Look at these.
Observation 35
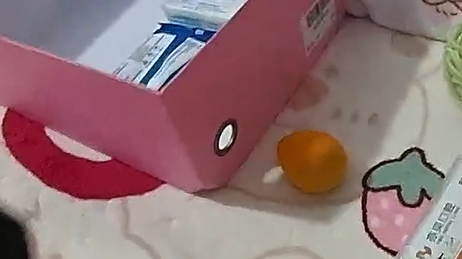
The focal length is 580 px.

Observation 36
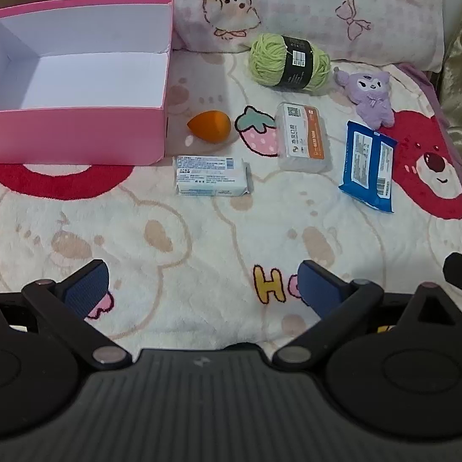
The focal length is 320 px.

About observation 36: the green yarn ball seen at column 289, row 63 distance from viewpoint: 39.2 centimetres
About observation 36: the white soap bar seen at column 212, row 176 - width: 4.7 centimetres
